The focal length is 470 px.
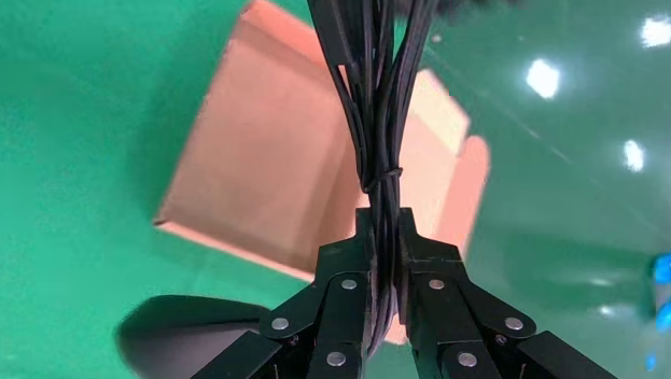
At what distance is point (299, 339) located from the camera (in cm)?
9.9

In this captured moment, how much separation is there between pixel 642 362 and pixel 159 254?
34.08 inches

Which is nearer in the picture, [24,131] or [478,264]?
[24,131]

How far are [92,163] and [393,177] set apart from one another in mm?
372

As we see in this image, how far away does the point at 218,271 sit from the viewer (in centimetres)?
46.6

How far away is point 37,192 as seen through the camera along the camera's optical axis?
1.326 feet

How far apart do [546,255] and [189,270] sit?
53.0cm

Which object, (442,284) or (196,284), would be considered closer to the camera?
(442,284)

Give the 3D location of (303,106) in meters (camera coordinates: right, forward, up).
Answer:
(-0.034, 0.509, 0.088)

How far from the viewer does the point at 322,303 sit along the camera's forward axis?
109 millimetres

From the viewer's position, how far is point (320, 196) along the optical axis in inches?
20.22

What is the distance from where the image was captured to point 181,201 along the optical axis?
0.448m

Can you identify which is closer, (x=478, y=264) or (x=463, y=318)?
(x=463, y=318)

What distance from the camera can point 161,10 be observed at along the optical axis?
1.511 ft

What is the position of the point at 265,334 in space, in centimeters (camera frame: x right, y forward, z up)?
(-1.5, 9.7, -3.0)

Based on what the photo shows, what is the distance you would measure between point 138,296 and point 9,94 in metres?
0.199

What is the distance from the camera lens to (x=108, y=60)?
43.7 centimetres

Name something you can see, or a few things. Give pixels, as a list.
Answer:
- thin bundled cable (380, 120)
- mouse (183, 336)
